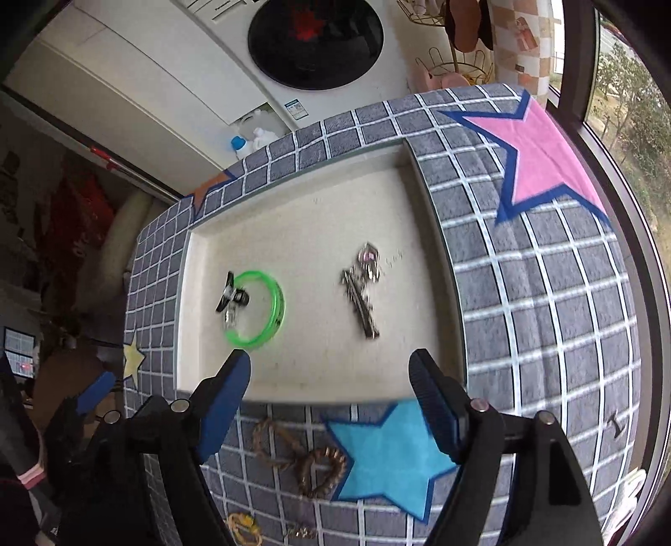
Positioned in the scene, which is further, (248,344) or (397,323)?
(248,344)

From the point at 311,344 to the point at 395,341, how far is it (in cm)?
7.4

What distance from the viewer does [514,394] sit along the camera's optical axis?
0.142 metres

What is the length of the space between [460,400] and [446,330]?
11.4cm

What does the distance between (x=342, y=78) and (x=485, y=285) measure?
1.044m

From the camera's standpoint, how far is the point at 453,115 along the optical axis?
0.221 meters

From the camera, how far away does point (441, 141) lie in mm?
221

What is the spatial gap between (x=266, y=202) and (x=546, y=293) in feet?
0.966

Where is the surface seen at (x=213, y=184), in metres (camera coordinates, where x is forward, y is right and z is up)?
(0.371, -0.190, 0.168)

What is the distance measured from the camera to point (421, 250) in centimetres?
20.2

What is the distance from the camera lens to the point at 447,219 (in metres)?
0.201

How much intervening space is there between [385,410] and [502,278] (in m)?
0.139

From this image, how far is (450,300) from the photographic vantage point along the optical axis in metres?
0.178

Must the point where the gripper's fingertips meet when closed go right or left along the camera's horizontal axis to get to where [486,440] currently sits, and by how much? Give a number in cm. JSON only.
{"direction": "right", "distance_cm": 4.4}

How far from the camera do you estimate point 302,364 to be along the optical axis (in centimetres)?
22.2

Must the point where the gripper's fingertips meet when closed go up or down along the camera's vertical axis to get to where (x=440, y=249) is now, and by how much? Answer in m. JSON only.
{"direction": "up", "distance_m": 0.065}

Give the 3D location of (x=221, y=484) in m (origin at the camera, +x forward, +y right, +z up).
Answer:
(0.227, -0.131, -0.241)

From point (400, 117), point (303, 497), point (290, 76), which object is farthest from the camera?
point (290, 76)

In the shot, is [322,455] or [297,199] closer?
[322,455]

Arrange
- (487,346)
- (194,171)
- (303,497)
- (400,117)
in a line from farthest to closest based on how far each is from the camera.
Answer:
(194,171) > (400,117) > (303,497) > (487,346)

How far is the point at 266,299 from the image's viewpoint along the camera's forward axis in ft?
0.844

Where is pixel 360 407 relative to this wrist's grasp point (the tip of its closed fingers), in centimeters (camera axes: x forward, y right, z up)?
(6.4, 2.4, -6.2)

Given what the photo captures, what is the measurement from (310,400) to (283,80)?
1.120m

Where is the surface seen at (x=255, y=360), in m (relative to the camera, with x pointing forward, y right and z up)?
(0.245, -0.073, -0.074)

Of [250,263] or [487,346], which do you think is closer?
[487,346]

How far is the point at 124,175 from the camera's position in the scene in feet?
2.624

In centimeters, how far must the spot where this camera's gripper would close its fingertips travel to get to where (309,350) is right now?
9.7
